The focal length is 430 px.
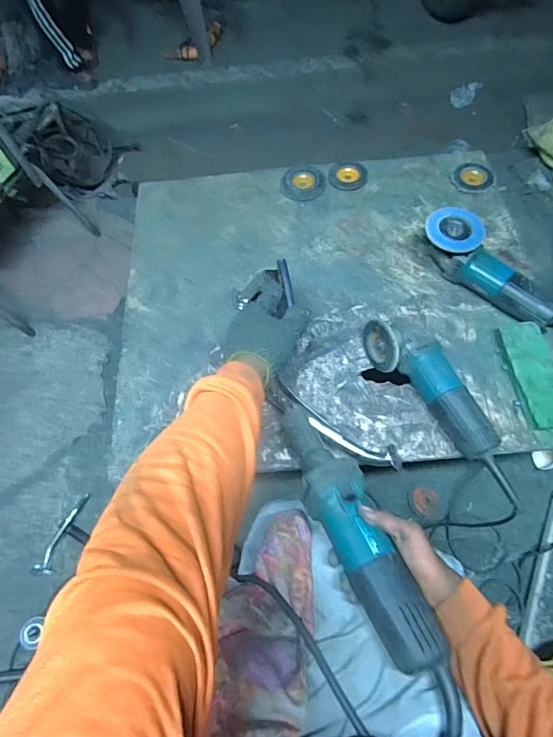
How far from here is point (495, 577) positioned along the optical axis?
917 millimetres

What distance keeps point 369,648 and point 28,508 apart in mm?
940

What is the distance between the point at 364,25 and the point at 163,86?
3.306ft

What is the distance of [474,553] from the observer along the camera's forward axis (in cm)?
94.2

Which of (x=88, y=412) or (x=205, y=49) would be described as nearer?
(x=88, y=412)

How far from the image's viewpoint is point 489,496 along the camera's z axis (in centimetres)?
98.6

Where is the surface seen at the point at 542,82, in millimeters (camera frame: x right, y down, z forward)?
(1079, -1159, 1729)

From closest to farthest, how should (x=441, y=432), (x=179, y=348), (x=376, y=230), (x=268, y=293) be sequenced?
(x=268, y=293)
(x=441, y=432)
(x=179, y=348)
(x=376, y=230)

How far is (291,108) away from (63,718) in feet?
6.742

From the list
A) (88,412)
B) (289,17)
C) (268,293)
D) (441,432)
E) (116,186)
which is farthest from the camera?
(289,17)

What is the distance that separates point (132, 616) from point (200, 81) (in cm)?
212.4

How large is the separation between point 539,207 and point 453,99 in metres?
0.770

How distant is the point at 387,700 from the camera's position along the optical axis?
16.72 inches

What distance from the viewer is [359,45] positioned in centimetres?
188.7

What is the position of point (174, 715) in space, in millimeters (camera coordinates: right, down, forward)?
(-49, 167, 206)

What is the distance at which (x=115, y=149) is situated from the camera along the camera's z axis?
5.659 feet

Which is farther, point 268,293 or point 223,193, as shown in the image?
point 223,193

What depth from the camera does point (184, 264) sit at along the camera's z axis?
85.2cm

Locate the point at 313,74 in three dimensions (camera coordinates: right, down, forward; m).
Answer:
(0.156, -1.249, 1.809)

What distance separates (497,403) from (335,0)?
2.276m

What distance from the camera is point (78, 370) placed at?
1.179 m

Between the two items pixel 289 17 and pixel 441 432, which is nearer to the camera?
pixel 441 432

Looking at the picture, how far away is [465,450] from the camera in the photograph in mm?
633
